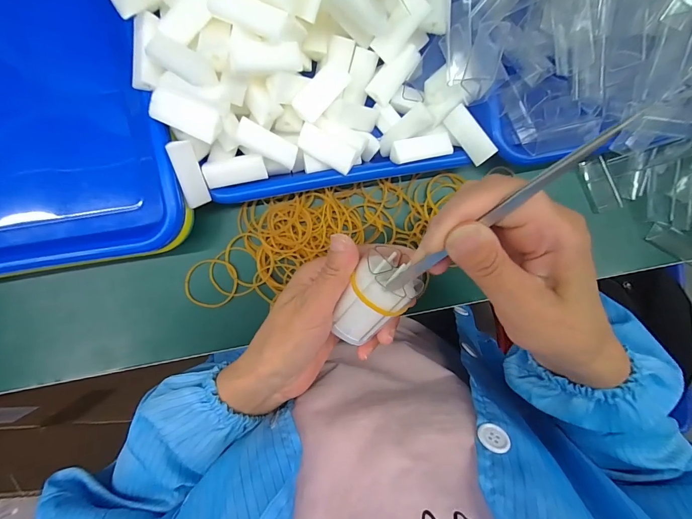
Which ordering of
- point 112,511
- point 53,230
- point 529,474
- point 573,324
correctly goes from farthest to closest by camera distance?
point 53,230 → point 112,511 → point 529,474 → point 573,324

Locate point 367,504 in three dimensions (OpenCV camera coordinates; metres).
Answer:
(0.012, 0.138, 0.198)

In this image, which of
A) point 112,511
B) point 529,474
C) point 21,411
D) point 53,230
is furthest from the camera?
point 21,411

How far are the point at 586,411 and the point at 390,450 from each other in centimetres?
12.8

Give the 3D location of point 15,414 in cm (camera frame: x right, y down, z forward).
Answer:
(-51.4, 24.1, 54.5)

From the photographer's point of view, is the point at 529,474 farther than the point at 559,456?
No

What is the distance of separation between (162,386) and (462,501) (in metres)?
0.217

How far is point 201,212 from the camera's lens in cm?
28.2

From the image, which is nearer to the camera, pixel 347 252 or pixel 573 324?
pixel 573 324

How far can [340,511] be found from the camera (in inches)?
7.64

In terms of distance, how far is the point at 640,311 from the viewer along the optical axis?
0.585 meters

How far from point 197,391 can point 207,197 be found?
0.462 feet

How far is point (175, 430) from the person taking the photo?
236 millimetres

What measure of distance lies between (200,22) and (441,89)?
17.2 centimetres

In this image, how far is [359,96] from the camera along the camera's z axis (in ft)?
0.908

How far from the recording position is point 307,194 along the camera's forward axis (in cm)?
29.6

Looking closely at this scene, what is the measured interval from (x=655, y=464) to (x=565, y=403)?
8.8cm

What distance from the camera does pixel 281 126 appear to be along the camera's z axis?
0.266m

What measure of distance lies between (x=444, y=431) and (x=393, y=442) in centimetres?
3.6

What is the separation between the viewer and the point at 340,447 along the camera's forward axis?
0.730 feet

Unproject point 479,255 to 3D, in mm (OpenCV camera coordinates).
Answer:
(63, -2, 166)

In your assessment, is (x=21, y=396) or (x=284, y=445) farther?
(x=21, y=396)

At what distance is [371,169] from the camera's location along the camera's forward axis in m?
0.279
